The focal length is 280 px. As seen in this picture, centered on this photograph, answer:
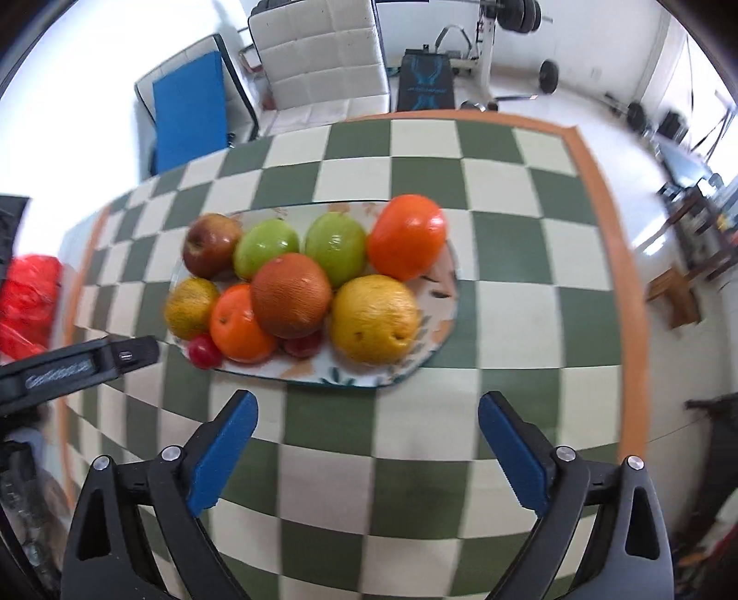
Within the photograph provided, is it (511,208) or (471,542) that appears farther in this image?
(511,208)

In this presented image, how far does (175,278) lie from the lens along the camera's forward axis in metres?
0.248

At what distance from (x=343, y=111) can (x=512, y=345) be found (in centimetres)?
87.6

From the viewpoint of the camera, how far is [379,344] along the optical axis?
16.9 centimetres

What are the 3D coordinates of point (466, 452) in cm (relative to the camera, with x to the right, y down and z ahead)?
(7.8, 10.9, 19.5)

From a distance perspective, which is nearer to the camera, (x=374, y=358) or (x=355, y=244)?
(x=374, y=358)

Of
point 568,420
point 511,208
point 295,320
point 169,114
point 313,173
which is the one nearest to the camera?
point 295,320

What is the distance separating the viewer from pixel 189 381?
244 millimetres

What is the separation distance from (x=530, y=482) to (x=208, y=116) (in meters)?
1.028

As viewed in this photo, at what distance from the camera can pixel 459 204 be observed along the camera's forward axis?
25.4cm

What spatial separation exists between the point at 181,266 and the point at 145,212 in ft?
0.712

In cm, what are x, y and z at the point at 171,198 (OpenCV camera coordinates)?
(-29.3, -17.2, 32.8)

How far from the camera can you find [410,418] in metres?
0.209

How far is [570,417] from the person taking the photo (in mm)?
186

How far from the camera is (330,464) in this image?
0.680 feet

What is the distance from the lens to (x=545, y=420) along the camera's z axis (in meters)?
0.190

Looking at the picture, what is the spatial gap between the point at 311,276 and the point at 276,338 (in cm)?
6.7

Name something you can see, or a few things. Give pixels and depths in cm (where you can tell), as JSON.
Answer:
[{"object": "blue panel", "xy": [189, 111], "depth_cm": 60.7}, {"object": "tablecloth", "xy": [508, 323], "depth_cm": 21.7}, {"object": "white padded chair", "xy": [318, 56]}, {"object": "brownish-red round fruit", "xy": [291, 296], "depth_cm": 16.2}, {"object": "large yellow citrus", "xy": [374, 319], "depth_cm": 16.7}, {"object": "bright orange-red fruit", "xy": [408, 236], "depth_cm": 17.6}]
